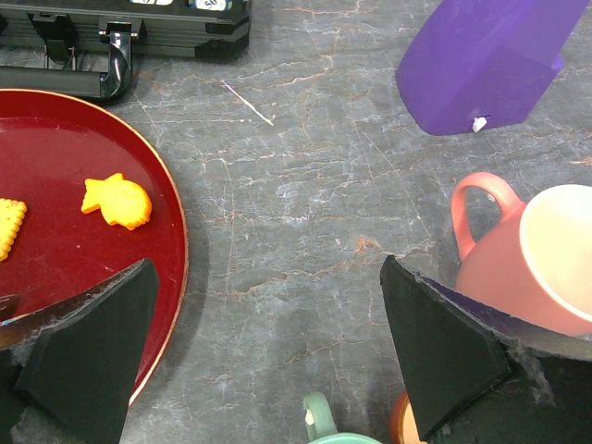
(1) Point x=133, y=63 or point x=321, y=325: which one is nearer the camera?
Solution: Point x=321, y=325.
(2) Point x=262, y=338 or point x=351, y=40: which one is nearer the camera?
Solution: Point x=262, y=338.
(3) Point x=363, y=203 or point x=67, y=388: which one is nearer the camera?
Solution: Point x=67, y=388.
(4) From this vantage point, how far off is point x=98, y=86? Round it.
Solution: 33 cm.
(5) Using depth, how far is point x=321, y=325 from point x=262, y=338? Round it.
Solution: 4 cm.
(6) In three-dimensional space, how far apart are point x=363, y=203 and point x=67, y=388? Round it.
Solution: 28 cm.
